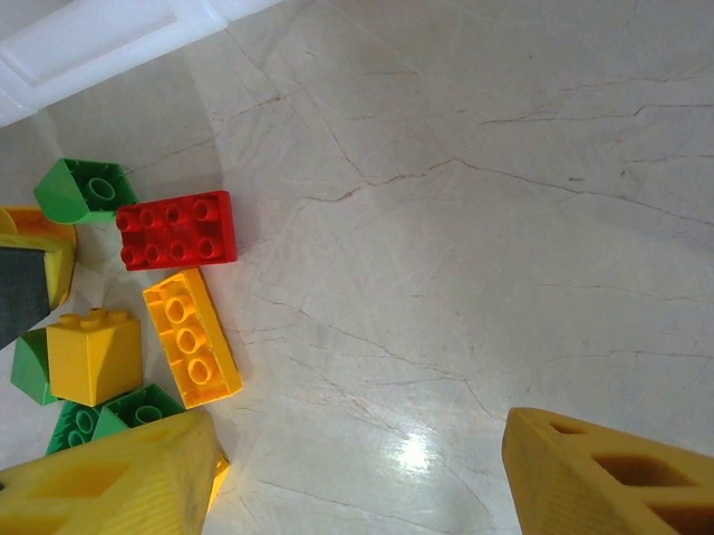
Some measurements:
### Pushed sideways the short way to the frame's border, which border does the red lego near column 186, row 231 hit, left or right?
Left

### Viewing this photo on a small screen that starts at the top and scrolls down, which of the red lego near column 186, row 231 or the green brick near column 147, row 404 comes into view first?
The red lego

